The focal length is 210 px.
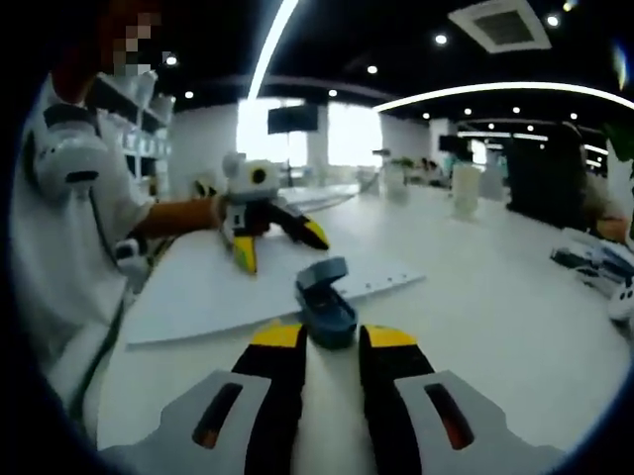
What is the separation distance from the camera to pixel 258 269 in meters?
0.233

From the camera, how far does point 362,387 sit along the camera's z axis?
0.093 meters

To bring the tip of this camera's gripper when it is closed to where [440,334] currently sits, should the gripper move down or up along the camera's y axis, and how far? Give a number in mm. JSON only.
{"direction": "down", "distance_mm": 21}

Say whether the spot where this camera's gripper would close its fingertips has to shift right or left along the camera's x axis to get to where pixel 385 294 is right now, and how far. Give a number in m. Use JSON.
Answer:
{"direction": "right", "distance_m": 0.040}

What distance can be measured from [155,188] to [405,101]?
5.686 m

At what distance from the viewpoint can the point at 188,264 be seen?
0.238m

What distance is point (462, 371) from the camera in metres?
0.089

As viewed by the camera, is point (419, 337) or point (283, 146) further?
point (283, 146)

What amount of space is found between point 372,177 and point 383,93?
4.931m

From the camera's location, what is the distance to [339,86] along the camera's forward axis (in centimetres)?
396.0

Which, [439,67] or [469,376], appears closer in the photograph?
[469,376]

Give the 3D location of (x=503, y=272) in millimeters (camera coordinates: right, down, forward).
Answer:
(216, 52, 192)

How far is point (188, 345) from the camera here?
11.1 centimetres

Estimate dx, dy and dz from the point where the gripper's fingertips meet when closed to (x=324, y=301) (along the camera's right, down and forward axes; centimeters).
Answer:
(-1.5, -0.8, 0.8)

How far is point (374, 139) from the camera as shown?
5405 mm

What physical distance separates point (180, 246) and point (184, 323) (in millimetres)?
220

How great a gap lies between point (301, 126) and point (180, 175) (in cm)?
324.3

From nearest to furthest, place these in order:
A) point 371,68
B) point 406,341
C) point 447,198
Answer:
point 406,341 → point 447,198 → point 371,68

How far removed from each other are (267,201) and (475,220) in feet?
1.551

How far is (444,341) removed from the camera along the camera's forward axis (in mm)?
117

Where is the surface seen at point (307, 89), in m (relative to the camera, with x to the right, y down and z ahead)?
(-0.540, -3.474, 4.327)

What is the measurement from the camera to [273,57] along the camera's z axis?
2.789 m

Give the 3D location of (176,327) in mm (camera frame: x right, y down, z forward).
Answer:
(-126, 80, 127)

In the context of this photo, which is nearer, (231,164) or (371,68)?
(231,164)

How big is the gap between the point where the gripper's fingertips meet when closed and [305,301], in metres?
0.031

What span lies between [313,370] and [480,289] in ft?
0.589

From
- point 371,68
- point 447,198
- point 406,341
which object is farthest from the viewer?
point 371,68
